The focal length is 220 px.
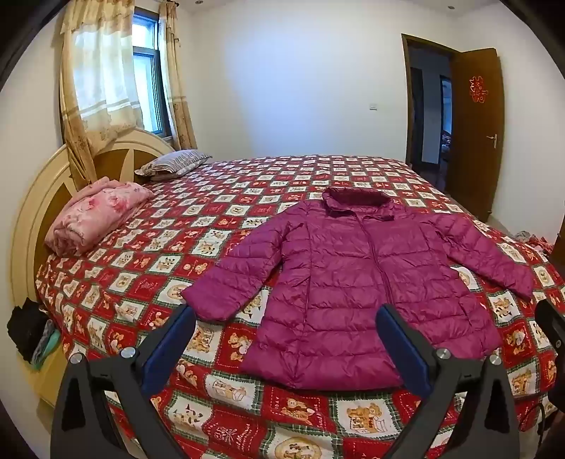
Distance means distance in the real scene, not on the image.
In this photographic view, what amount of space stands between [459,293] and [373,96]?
2.408 m

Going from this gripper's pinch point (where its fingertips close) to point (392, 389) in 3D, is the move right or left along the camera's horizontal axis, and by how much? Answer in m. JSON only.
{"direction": "right", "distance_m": 0.155}

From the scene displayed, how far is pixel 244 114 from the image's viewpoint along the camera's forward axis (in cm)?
212.2

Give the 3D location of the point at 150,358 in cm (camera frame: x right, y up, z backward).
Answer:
(-5.3, -4.5, -6.5)

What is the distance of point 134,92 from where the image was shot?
1.081m

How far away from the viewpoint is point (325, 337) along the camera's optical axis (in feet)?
1.010

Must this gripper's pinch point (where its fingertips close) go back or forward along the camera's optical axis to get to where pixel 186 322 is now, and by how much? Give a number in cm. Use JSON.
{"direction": "back", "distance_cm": 3.1}

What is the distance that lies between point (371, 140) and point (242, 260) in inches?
92.32

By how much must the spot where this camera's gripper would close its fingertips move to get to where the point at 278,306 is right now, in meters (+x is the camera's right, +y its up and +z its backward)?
(-0.009, -0.074, -0.230)

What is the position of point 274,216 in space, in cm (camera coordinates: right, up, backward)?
(-3.0, 8.1, -67.3)

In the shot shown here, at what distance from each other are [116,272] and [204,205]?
448 mm

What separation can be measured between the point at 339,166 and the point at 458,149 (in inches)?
86.81

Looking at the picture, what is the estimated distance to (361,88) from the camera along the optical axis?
1837 mm

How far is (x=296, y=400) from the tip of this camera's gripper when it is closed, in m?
0.209

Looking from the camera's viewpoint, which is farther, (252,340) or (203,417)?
(252,340)

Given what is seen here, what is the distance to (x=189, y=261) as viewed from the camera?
1.696 feet

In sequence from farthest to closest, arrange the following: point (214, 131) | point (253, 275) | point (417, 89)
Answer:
point (417, 89) > point (214, 131) > point (253, 275)

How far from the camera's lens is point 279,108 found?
6.795 ft

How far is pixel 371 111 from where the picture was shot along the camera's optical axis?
1.972 metres

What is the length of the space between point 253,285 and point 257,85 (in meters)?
2.377

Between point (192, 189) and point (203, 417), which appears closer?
point (203, 417)

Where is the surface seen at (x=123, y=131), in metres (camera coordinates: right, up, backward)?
(-1.155, 0.795, -1.078)

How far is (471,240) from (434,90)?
4458 mm

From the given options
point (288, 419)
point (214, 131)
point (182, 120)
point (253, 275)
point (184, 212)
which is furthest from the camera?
point (214, 131)

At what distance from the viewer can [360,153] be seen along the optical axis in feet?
7.406

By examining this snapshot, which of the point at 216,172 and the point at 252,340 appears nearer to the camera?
the point at 252,340

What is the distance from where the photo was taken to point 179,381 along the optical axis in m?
0.257
